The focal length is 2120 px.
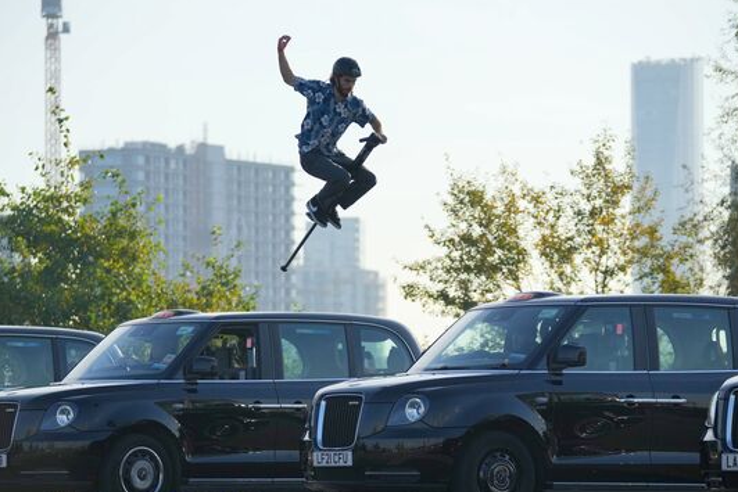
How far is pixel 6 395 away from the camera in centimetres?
2024

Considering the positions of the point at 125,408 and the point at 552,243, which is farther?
the point at 552,243

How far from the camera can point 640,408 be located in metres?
17.7

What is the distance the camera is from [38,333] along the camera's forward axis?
2308cm

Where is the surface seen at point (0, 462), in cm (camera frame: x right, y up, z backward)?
(-347, -204, -1995)

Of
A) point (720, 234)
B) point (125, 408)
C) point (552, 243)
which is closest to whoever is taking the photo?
point (125, 408)

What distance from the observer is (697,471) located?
17716mm

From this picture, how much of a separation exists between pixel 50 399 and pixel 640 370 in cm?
555

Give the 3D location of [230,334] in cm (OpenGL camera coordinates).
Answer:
(-133, -86, -2042)

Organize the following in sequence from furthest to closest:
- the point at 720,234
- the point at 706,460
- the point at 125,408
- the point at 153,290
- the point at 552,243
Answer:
the point at 153,290 > the point at 552,243 > the point at 720,234 > the point at 125,408 > the point at 706,460

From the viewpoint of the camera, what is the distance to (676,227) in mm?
59370

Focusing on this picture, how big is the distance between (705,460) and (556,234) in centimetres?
4599

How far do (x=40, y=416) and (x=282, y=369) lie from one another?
7.78 feet

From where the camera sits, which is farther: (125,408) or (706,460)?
(125,408)

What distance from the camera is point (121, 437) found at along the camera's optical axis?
64.1 feet

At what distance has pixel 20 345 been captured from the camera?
23049 millimetres

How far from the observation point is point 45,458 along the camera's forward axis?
1955cm

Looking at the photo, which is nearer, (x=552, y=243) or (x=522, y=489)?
(x=522, y=489)

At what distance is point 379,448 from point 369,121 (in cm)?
310

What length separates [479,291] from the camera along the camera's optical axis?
60841 mm

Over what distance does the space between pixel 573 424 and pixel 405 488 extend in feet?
4.97

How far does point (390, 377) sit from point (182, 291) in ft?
202

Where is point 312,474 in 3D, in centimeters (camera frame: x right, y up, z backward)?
(-47, -192, -1777)
